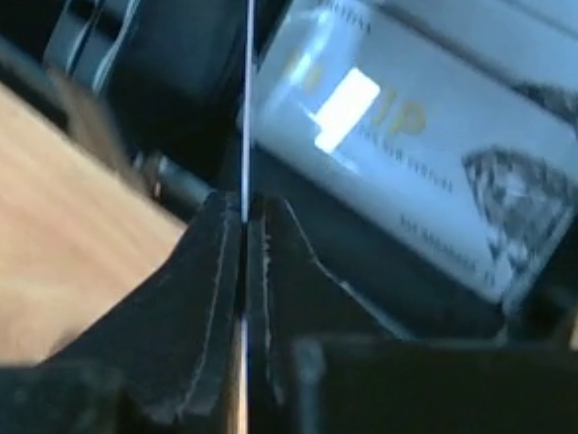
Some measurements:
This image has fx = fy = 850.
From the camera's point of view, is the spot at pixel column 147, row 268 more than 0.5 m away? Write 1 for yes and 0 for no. 0
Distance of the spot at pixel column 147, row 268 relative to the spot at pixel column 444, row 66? Just about 0.126 m.
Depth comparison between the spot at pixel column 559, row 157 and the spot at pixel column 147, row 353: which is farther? Probably the spot at pixel column 559, row 157.
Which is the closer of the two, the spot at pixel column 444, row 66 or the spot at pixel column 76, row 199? The closer one is the spot at pixel column 444, row 66.
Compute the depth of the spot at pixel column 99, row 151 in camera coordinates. It's about 0.238 m away.
